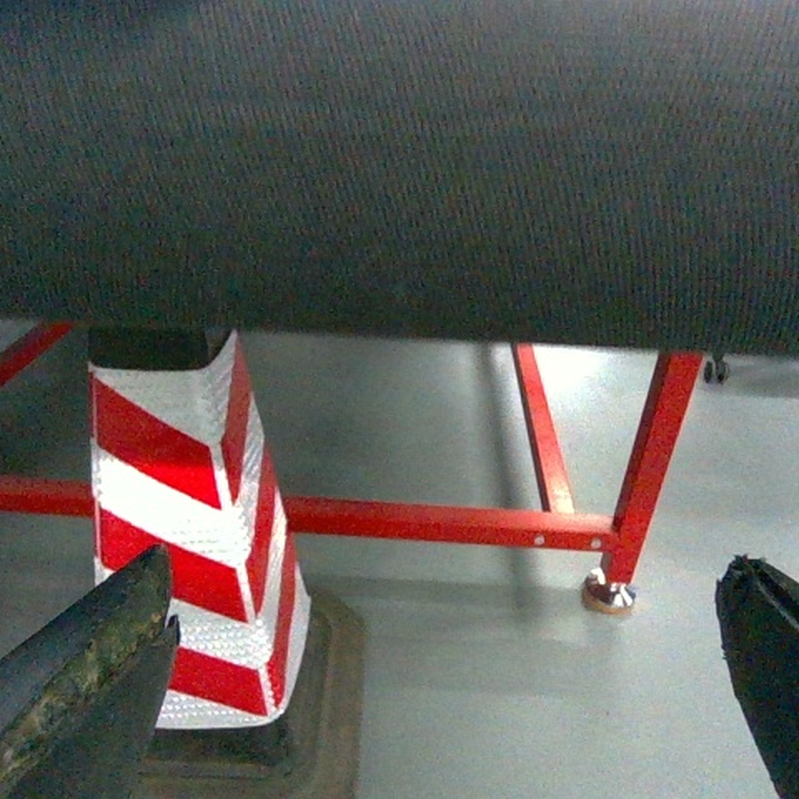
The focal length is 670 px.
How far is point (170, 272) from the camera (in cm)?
13.9
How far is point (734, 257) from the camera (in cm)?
13.1
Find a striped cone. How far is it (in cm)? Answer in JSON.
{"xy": [183, 473], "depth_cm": 57.8}
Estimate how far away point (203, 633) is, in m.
0.654
